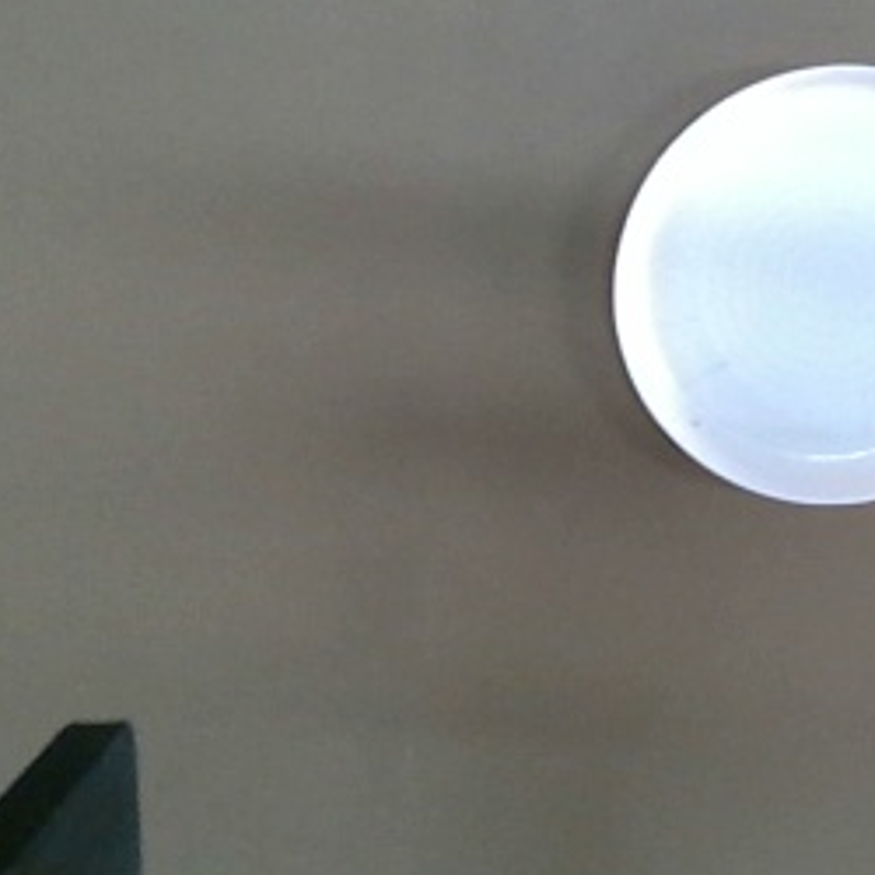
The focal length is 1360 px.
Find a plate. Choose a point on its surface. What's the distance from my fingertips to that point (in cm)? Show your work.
Where the fingertips would meet: pixel (545, 764), depth ≈ 16.4 cm
Plate: pixel (838, 278), depth ≈ 56.9 cm
Ahead = object depth - fingertip depth = 56.9 - 16.4 = 40.5 cm
Right of the fingertips ≈ 9.6 cm
Down from the fingertips ≈ -5.7 cm
Total distance = √(ahead² + right² + down²) = √(40.5² + 9.6² + (-5.7)²) = 42.0 cm
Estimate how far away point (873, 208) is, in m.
0.56
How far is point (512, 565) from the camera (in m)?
0.59
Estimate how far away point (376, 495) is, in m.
0.58
